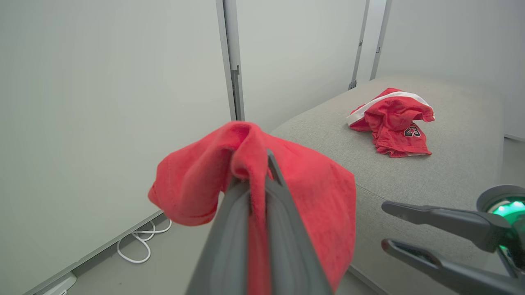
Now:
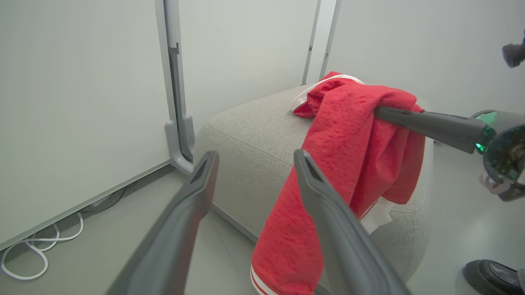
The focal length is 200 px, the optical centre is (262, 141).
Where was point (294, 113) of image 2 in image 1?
[351, 127]
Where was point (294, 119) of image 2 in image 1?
[351, 133]
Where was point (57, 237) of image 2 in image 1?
[154, 230]
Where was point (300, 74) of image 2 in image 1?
[349, 72]
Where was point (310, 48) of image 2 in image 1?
[360, 43]
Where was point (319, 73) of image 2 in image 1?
[371, 68]
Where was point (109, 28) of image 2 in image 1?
[187, 63]
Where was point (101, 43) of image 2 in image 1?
[182, 77]
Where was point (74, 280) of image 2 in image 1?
[170, 265]
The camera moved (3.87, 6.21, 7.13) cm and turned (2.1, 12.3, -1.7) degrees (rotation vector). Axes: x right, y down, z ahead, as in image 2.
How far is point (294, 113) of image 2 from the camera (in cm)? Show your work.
Same point in image 1: (351, 127)
Lens distortion: small
Corrected for the turn = (351, 127) rotated by (-2.1, -12.3, 1.7) degrees = (304, 137)
Shift in y = 137 − 113 = 24 px
Pixels from centre = 137 − 141 = -4 px
Depth = (focal length × move down − pixels from centre × move ahead) / shift = (200 × 6.21 − (-4) × 7.13) / 24 = (1242 − (-28.52)) / 24 = 1270.52 / 24 = 52.9 cm
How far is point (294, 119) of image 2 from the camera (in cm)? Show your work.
Same point in image 1: (351, 133)
Lens distortion: small
Corrected for the turn = (351, 133) rotated by (-2.1, -12.3, 1.7) degrees = (303, 143)
Shift in y = 143 − 119 = 24 px
Pixels from centre = 143 − 141 = 2 px
Depth = (focal length × move down − pixels from centre × move ahead) / shift = (200 × 6.21 − 2 × 7.13) / 24 = (1242 − 14.26) / 24 = 1227.74 / 24 = 51.2 cm
